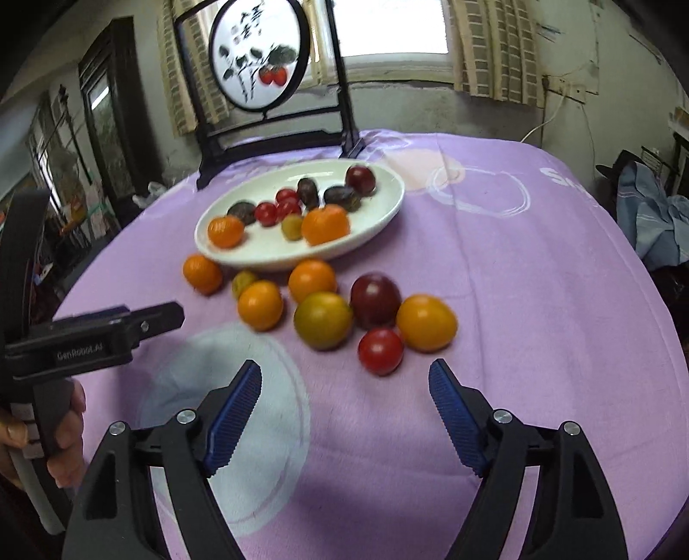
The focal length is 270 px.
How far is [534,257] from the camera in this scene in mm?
210

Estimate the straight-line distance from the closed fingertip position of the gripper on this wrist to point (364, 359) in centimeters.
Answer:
3.2

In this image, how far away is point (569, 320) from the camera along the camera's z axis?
158mm

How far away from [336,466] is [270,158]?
22.62 inches

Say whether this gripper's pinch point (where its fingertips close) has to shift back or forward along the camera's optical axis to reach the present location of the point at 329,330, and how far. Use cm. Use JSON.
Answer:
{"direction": "forward", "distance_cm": 3.9}

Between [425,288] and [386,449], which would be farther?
[425,288]

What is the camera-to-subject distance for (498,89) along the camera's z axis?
1.796ft

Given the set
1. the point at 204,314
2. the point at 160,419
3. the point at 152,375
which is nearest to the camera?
the point at 160,419

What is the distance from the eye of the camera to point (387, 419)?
14.4 cm

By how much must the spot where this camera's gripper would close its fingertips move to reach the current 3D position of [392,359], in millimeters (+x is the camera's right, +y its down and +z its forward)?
(27, 4, 26)

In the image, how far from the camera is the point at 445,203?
291 millimetres

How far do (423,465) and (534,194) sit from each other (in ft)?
1.178

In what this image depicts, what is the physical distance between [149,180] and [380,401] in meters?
1.731

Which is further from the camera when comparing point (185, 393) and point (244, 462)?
point (185, 393)

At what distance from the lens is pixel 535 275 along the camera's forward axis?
7.74 inches

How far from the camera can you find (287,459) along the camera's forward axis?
13.3cm

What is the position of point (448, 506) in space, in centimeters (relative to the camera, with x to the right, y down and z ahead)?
(5.4, 11.4, 10.0)

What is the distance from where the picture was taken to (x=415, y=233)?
0.867 ft

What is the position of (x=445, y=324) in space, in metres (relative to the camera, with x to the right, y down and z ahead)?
(0.062, 0.019, 0.157)

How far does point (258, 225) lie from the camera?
31.0 centimetres

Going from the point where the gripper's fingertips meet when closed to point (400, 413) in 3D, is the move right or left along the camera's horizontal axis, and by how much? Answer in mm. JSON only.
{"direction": "right", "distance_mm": 31}

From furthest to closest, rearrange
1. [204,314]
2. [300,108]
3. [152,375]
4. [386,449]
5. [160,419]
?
[300,108] > [204,314] > [152,375] > [160,419] > [386,449]

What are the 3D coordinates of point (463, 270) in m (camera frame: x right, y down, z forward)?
(0.104, -0.020, 0.218)

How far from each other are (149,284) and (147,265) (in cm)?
5.7

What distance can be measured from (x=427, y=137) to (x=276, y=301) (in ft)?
1.575

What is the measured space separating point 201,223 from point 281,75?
0.308m

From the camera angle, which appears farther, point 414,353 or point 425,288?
point 425,288
